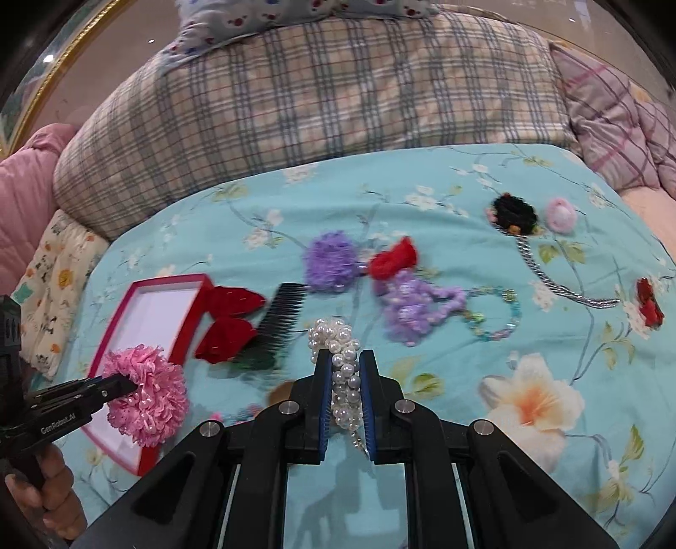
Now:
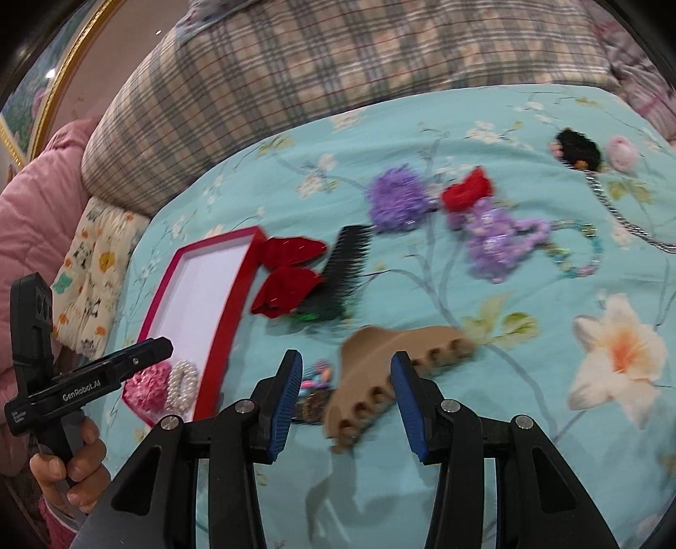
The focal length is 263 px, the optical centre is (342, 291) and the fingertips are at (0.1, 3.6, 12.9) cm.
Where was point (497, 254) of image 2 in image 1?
[410, 322]
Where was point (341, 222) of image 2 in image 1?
[280, 278]
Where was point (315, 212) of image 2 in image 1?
[258, 266]
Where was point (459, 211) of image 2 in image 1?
[382, 280]
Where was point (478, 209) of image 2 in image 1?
[398, 279]
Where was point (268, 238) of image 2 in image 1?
[214, 286]
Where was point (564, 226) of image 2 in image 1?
[484, 293]
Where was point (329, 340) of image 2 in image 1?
[262, 387]
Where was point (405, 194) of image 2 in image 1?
[337, 260]
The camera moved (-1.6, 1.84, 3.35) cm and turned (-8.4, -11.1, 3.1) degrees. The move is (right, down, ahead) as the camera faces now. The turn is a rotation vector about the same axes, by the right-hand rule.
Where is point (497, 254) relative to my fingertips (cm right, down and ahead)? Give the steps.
Same point in image 1: (410, 322)
Lens distortion: too large to triangulate
Depth by eye ≈ 17.0 cm
Right of the camera ≈ 11.5 cm
Down from the camera ≈ -2.7 cm
From the fingertips = (right, down, depth) - fingertips = (11.5, -2.7, 17.0) - (0.1, 3.6, 12.9) = (11.4, -6.3, 4.1) cm
If I closed now, would that point be between the fingertips? no
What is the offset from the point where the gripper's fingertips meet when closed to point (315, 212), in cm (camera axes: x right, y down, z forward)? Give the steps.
Same point in image 1: (258, 266)
Lens distortion: too large to triangulate
Depth by eye ≈ 33.3 cm
Right of the camera ≈ -3.5 cm
Down from the camera ≈ -10.3 cm
From the fingertips = (right, down, depth) - fingertips = (-3.5, -10.3, 33.3) - (0.1, 3.6, 12.9) = (-3.6, -13.9, 20.4) cm
If I closed now, would that point be between the fingertips? no
